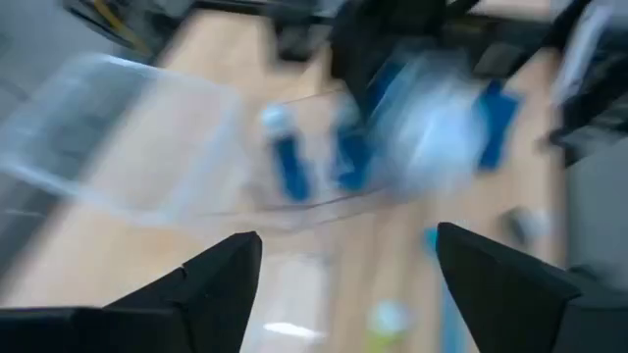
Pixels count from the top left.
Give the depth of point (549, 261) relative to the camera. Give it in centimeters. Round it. about 41 cm
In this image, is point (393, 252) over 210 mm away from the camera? yes
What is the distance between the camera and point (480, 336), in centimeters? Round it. about 8 cm
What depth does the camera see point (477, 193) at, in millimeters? about 461 mm
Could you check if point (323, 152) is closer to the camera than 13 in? no
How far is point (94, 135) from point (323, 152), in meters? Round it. about 0.37 m
